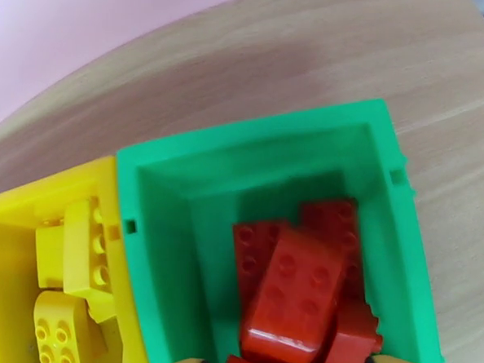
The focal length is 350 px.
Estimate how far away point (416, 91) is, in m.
0.219
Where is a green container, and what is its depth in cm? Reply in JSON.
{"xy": [191, 184], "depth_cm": 18.0}
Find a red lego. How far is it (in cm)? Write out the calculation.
Position in the image: (290, 313)
Edges: (259, 289), (331, 316)
Size in pixels = √((331 − 259)² + (316 − 289)²) = 77 px
True size ≈ 3.4 cm
Distance = focal length × true size / size in pixels = 350 × 3.4 / 77 = 15.5 cm
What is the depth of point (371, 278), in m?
0.191
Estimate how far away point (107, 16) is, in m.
0.201
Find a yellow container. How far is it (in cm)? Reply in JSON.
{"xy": [5, 220], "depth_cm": 15.5}
